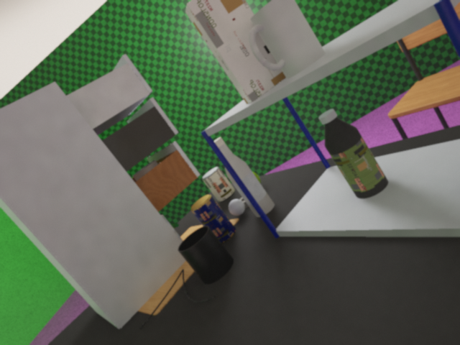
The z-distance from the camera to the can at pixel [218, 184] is 48.1 inches.
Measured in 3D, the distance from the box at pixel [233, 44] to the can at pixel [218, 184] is 27.8 inches.
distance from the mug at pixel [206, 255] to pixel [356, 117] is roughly 130.8 inches
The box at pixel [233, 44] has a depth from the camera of 22.2 inches.
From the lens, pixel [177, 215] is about 172.9 inches away.
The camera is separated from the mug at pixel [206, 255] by 29.2 inches.
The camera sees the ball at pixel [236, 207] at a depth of 38.9 inches.
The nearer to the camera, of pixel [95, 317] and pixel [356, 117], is pixel [95, 317].
